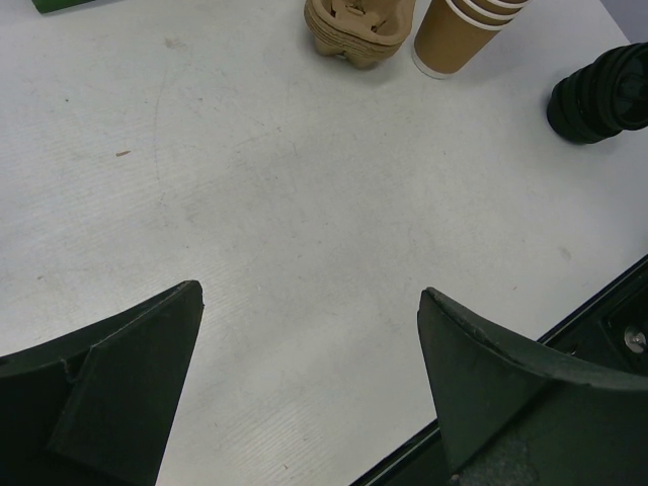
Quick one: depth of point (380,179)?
~16.3 in
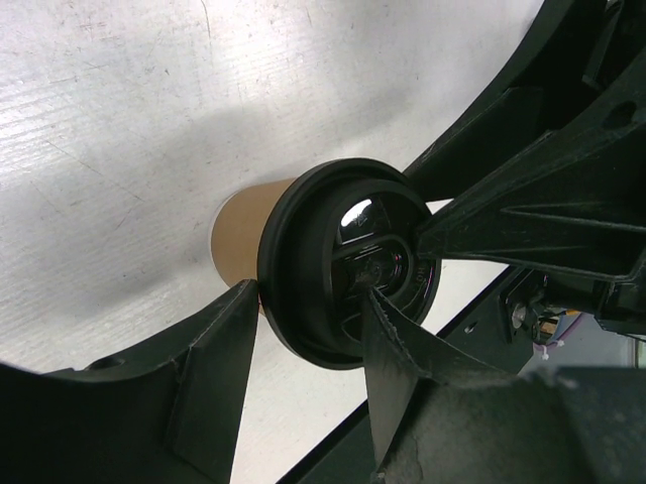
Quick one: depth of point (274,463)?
~10.8 in
